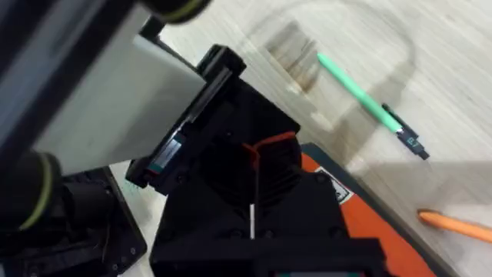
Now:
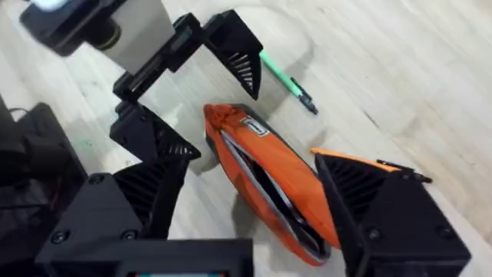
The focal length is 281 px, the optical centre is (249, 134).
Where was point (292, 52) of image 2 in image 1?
[381, 64]
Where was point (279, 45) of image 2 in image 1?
[358, 51]
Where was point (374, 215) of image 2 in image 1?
on the gripper
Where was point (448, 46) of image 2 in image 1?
out of view
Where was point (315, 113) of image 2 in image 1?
[424, 158]
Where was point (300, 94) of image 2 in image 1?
[399, 130]
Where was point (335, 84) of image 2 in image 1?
[456, 110]
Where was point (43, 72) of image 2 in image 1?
hidden
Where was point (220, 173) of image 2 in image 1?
hidden
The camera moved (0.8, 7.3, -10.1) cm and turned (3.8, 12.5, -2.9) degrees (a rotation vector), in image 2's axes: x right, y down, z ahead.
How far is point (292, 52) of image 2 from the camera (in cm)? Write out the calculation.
In image 1: (381, 64)
Lens distortion: small
Without the rotation = (381, 64) rotated by (-3.8, -12.5, 2.9) degrees = (314, 93)
Parallax in y = 93 − 52 = 41 px
Pixels from centre = 93 − 134 = -41 px
Depth = (focal length × move down − pixels from centre × move ahead) ÷ parallax = (281 × 7.3 − (-41) × (-10.1)) ÷ 41 = (2051.3 − 414.1) ÷ 41 = 1637.2 ÷ 41 = 39.9 cm
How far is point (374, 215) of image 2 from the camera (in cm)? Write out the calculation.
In image 1: it moves with the camera, so can't triangulate
Depth by eye ≈ 11.8 cm
